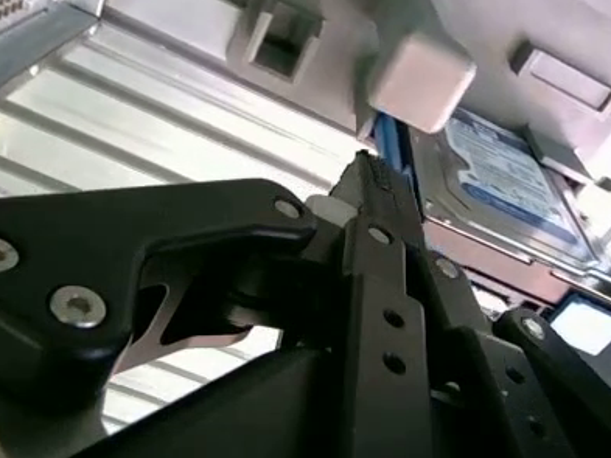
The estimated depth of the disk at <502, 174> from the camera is 11.0 inches.
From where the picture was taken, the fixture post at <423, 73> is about 7.8 inches away.
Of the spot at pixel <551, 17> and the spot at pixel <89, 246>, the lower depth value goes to the spot at pixel <89, 246>.
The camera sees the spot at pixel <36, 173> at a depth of 15.6 inches.
